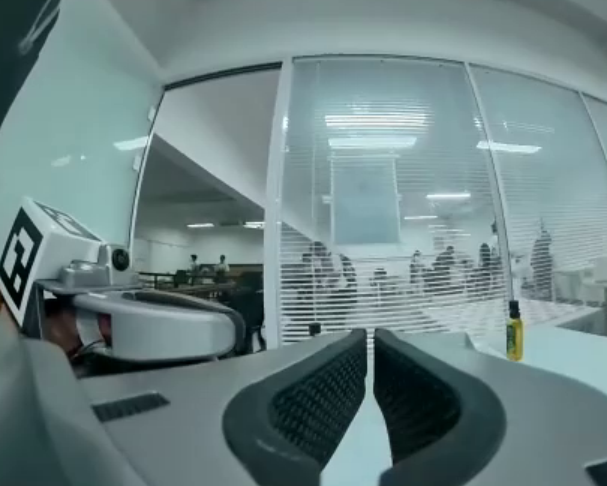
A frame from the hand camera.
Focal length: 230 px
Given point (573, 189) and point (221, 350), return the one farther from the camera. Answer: Point (573, 189)
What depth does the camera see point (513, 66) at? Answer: 794 mm
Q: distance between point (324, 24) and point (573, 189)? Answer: 1878 mm
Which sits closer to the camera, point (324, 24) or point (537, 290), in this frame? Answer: Point (537, 290)
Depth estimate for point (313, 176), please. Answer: 1043 mm
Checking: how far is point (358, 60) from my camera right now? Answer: 1046 mm
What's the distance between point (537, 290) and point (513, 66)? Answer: 1437 mm
